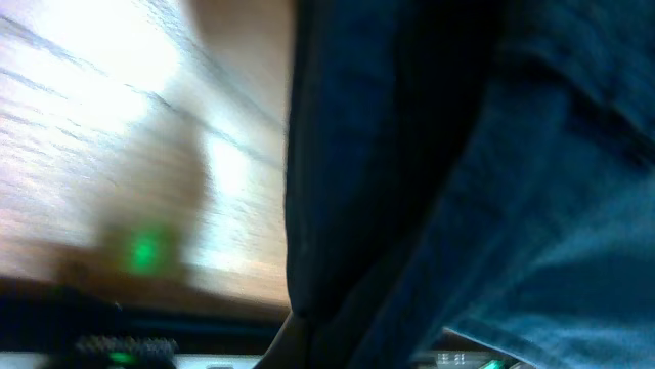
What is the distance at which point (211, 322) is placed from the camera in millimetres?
212

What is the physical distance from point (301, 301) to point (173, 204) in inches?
3.79

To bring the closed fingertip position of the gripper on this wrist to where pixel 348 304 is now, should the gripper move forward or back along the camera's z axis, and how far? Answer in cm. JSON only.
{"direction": "back", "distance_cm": 1.7}

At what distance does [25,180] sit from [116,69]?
0.197 feet

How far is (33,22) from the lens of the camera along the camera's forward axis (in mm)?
96

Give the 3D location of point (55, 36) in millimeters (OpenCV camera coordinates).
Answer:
(-83, -45, 99)

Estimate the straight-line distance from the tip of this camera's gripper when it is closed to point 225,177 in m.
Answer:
0.08

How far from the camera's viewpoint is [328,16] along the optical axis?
115 millimetres

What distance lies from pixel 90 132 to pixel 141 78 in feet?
0.10

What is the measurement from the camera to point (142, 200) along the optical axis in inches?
5.64

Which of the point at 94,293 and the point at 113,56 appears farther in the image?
the point at 94,293

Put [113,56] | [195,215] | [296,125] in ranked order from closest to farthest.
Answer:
1. [113,56]
2. [296,125]
3. [195,215]

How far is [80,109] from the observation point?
11.4cm

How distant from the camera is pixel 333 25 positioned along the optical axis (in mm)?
117

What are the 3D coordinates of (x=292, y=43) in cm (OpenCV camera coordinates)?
(-1.4, -5.0, 11.8)

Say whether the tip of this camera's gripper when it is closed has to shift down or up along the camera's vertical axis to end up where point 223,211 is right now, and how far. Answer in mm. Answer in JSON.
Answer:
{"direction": "up", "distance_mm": 21}

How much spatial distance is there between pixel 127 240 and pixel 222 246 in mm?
44

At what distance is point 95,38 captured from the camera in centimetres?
10.2

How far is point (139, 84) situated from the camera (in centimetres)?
11.4

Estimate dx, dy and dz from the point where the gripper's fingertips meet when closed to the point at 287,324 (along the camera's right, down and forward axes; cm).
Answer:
(-0.8, -0.5, -2.6)

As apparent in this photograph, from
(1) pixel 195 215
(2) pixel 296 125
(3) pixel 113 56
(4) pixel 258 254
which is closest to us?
(3) pixel 113 56

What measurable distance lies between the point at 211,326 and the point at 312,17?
189 millimetres

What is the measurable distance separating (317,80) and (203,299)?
147mm

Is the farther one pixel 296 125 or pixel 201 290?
pixel 201 290

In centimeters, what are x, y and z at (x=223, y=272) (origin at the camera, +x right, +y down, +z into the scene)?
(-6.0, 4.9, 18.6)

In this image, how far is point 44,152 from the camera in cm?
12.0

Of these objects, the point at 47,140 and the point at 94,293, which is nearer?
the point at 47,140
